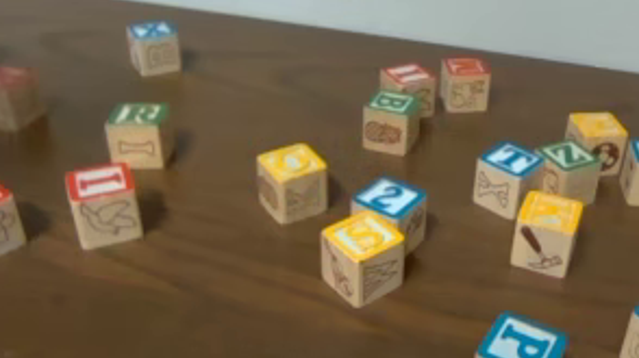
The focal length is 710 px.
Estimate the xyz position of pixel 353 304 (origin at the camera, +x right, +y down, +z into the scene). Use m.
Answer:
(0.017, 0.061, 0.346)

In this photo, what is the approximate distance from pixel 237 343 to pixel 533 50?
0.390m

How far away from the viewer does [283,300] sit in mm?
352

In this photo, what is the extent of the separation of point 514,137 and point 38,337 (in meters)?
0.310

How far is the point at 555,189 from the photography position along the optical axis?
1.289 feet

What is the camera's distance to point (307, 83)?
1.812 feet

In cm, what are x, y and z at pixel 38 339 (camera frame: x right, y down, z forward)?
(-12.2, 7.1, 33.8)

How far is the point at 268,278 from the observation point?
0.365 metres

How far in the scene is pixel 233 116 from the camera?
0.509m

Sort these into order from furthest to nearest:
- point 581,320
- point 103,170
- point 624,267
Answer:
point 103,170 > point 624,267 > point 581,320

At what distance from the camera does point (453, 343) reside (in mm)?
322

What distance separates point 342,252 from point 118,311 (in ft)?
0.353

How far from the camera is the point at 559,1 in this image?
56.3cm

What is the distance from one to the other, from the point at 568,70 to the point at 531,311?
0.996 feet

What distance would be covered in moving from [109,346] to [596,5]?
0.445 metres

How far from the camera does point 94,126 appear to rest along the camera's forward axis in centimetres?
49.8

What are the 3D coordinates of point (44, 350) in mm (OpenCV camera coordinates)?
(-117, 75, 331)

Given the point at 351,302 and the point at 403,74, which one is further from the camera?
the point at 403,74

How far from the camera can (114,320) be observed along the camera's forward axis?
13.63 inches

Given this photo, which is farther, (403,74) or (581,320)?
(403,74)

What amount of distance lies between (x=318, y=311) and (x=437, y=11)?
34.9cm

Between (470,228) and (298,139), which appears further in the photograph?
(298,139)

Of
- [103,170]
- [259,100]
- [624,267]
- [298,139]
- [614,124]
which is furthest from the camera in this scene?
[259,100]
